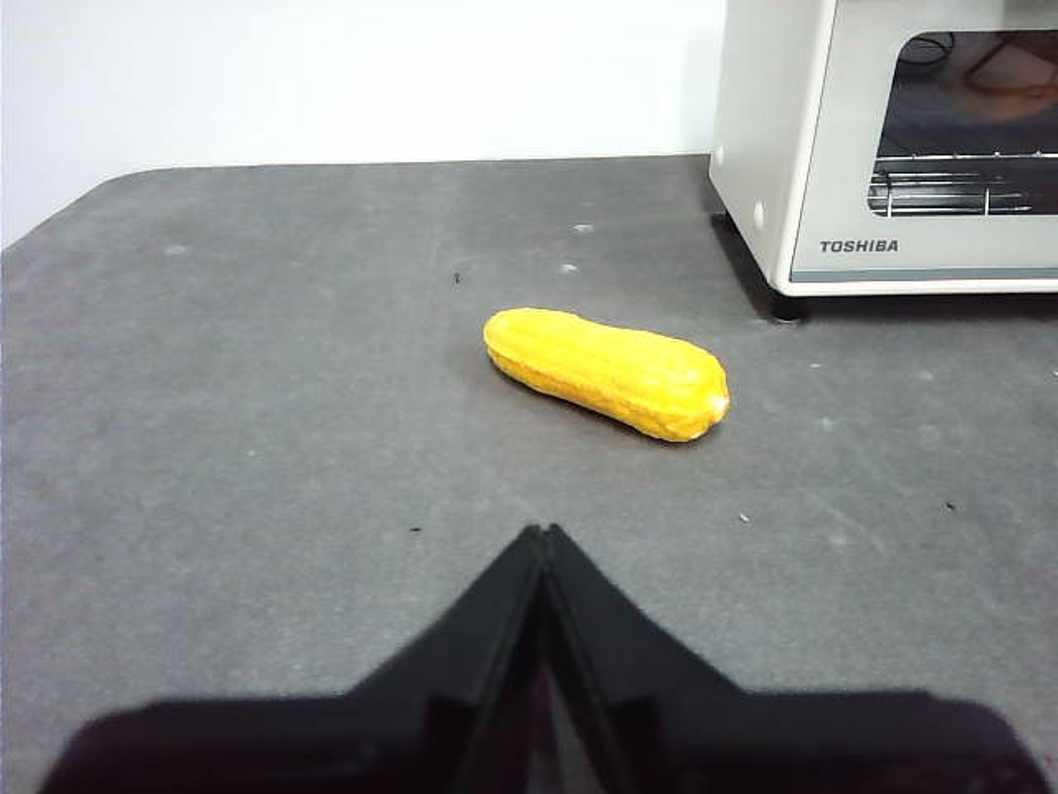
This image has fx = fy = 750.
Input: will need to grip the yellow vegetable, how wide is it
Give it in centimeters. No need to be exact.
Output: 4
